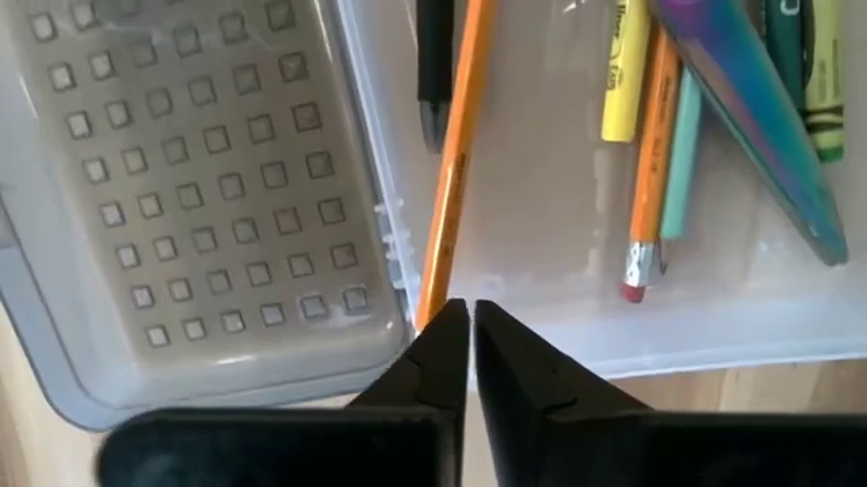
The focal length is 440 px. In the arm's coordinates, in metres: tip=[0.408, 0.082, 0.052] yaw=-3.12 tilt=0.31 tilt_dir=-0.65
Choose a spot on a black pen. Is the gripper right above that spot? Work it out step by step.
Black pen: pixel (434, 68)
Going straight down, the gripper lands at: (497, 283)
Offset right in the image ~ -0.020 m
Offset up in the image ~ 0.069 m
Image right, in the arm's axes = (cos(yaw), sin(yaw)) = (cos(-3.12), sin(-3.12)) = (-1.000, -0.022)
Image up, in the arm's axes = (-sin(yaw), cos(yaw)) = (0.022, -1.000)
Move = offset right * image right + offset up * image up = -0.020 * (-1.000, -0.022) + 0.069 * (0.022, -1.000) = (0.022, -0.069) m
Target = tip + move = (0.408, 0.082) + (0.022, -0.069) = (0.430, 0.013) m
Length of the move = sqrt(0.022**2 + (-0.069)**2) = 0.072 m
Lined up (within 0.02 m)? 0.072 >= 0.02, so no
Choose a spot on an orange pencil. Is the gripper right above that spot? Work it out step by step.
Orange pencil: pixel (454, 161)
Going straight down, the gripper lands at: (497, 283)
Offset right in the image ~ -0.011 m
Offset up in the image ~ 0.041 m
Image right, in the arm's axes = (cos(yaw), sin(yaw)) = (cos(-3.12), sin(-3.12)) = (-1.000, -0.022)
Image up, in the arm's axes = (-sin(yaw), cos(yaw)) = (0.022, -1.000)
Move = offset right * image right + offset up * image up = -0.011 * (-1.000, -0.022) + 0.041 * (0.022, -1.000) = (0.012, -0.041) m
Target = tip + move = (0.408, 0.082) + (0.012, -0.041) = (0.420, 0.041) m
Length of the move = sqrt(0.012**2 + (-0.041)**2) = 0.043 m
Lined up (within 0.02 m)? 0.043 >= 0.02, so no
